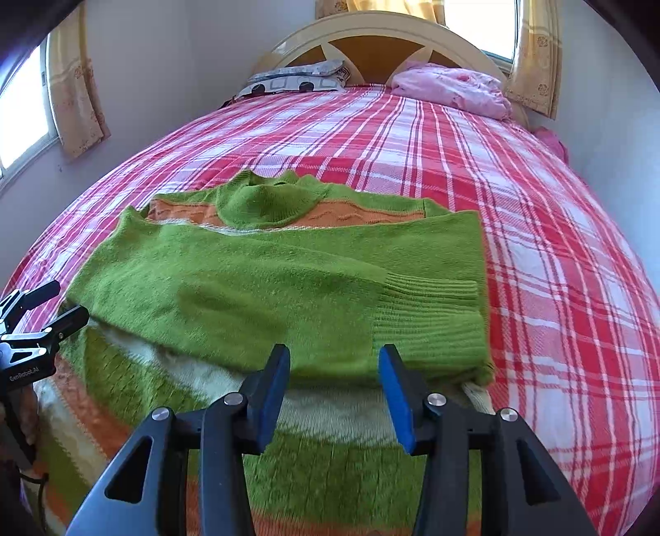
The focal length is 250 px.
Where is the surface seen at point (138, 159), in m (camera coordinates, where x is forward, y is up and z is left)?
(0.526, 0.376, 0.582)

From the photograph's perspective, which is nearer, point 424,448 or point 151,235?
point 424,448

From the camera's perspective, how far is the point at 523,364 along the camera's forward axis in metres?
0.13

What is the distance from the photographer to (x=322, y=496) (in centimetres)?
8.6

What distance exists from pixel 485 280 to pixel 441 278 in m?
0.04

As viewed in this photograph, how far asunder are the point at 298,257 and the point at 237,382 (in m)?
0.10

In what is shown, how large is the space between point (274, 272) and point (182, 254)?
0.10 m

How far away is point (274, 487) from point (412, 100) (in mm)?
1137

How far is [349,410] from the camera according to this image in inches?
4.68

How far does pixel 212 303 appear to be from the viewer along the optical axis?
144mm

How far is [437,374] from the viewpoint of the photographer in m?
0.12

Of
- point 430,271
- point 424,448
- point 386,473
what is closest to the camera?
point 424,448

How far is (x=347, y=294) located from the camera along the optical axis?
0.507 ft

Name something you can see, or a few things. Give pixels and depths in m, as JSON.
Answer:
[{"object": "grey patterned pillow", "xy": [297, 81], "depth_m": 0.998}, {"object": "ribbed cuff", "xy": [429, 322], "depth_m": 0.135}]

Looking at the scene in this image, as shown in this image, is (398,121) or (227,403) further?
(398,121)

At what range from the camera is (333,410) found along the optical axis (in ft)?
0.39

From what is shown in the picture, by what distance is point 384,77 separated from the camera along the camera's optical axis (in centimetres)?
110.0

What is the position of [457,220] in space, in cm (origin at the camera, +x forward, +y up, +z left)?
(19.9, 5.6, -11.1)
